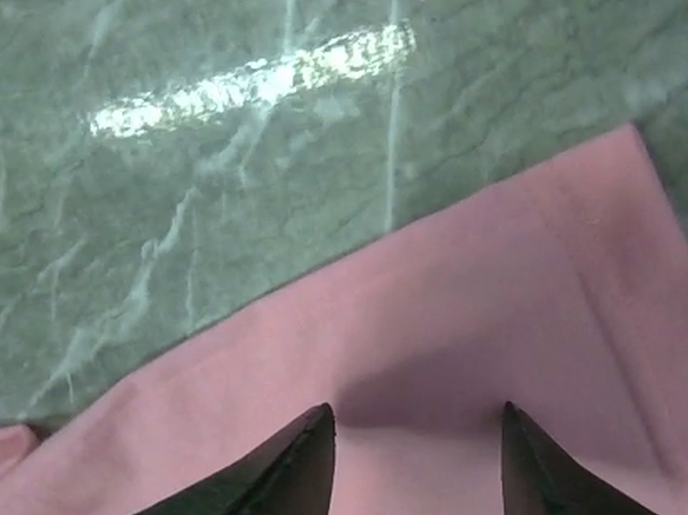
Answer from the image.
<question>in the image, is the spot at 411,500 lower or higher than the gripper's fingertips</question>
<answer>lower</answer>
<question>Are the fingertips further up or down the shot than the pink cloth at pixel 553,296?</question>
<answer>down</answer>
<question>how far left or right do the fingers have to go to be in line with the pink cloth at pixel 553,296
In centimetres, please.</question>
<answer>2.9 centimetres to the right</answer>
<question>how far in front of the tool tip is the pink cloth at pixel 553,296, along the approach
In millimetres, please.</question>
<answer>14 millimetres</answer>
